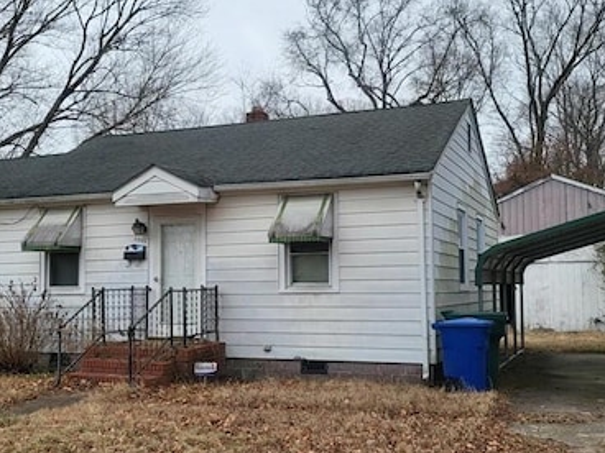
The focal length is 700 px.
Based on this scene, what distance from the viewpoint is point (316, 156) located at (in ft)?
37.8

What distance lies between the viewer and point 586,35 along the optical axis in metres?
29.9

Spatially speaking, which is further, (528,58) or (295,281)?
(528,58)

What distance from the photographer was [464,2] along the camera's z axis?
3311cm

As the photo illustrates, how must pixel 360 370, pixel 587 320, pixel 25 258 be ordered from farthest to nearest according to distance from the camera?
pixel 587 320 → pixel 25 258 → pixel 360 370

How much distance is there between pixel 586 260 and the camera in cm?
1954

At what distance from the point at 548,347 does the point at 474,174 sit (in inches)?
191

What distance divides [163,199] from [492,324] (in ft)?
17.6

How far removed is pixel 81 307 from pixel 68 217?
1799 millimetres

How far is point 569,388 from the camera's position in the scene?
1019 cm

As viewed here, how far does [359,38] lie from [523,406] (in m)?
28.8

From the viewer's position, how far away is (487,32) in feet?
108

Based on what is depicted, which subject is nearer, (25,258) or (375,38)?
(25,258)

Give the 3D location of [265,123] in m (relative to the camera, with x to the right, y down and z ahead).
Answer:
(-0.78, -2.17, 14.72)

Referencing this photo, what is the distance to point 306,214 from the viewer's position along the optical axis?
1057 cm

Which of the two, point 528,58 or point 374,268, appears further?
point 528,58

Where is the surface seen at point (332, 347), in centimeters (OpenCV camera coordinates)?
(46, 184, 1058)

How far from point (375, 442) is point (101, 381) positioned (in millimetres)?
5181

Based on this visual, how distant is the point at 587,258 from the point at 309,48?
20.5 metres

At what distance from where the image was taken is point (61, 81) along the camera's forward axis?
26.0m

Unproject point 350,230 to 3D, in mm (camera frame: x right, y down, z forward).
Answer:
(737, 62, 10578)

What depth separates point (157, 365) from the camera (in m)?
10.1

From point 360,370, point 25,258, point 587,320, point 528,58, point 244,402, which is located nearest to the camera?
point 244,402
